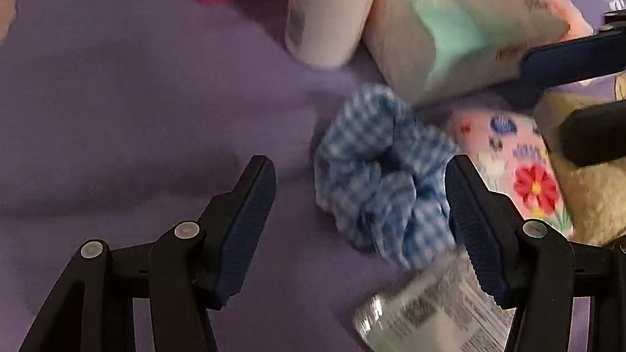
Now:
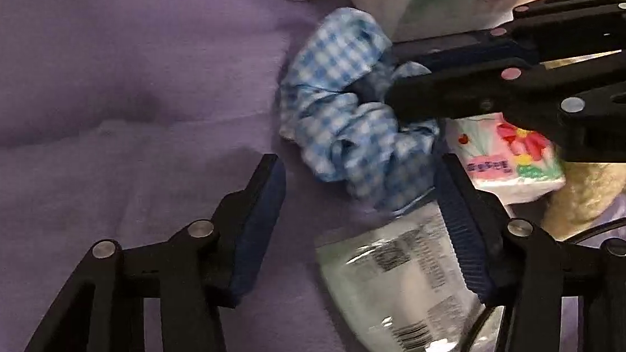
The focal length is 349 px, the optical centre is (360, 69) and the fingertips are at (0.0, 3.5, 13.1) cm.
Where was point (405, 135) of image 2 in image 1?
[423, 201]
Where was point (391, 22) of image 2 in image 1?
[413, 88]
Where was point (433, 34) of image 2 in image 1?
[453, 94]
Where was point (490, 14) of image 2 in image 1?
[508, 69]
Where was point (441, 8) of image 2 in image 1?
[460, 72]
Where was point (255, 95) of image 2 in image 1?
[290, 168]
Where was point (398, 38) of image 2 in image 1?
[419, 104]
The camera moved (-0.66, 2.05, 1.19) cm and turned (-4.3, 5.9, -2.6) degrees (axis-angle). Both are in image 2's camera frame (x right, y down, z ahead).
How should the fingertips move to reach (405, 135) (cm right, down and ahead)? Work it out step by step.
Match in image 1: (423, 201)
Lens distortion: too large to triangulate
Depth ≈ 12.1 cm
Right of the camera = (x − centre x) × depth ÷ focal length = (405 − 360) × 12.1 ÷ 349 = 1.6 cm
Down from the camera = (y − centre y) × depth ÷ focal length = (135 − 69) × 12.1 ÷ 349 = 2.3 cm
From the fingertips = (right, down, depth) − fingertips = (1.6, 2.3, 12.1) − (0.0, 3.5, 13.1) = (1.6, -1.2, -1.0) cm
Would closing now pinch that exact spot? maybe
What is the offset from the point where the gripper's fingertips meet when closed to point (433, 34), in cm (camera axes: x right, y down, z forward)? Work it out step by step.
Match in image 1: (453, 94)
Lens distortion: small
Corrected for the turn = (453, 94) rotated by (4.3, -5.9, 2.6) degrees = (415, 71)
Parallax in y = 71 − 34 = 37 px
Pixels from centre = 71 − 69 = 2 px
Depth = (focal length × move down − pixels from centre × move ahead) ÷ parallax = (349 × 2.05 − 2 × 1.19) ÷ 37 = (715.45 − 2.38) ÷ 37 = 713.07 ÷ 37 = 19.3 cm
Right of the camera = (x − centre x) × depth ÷ focal length = (433 − 360) × 19.3 ÷ 349 = 4.0 cm
Down from the camera = (y − centre y) × depth ÷ focal length = (34 − 69) × 19.3 ÷ 349 = -1.9 cm
From the fingertips = (right, down, depth) − fingertips = (4.0, -1.9, 19.3) − (0.0, 3.5, 13.1) = (4.0, -5.4, 6.2) cm
Would closing now pinch that exact spot? no
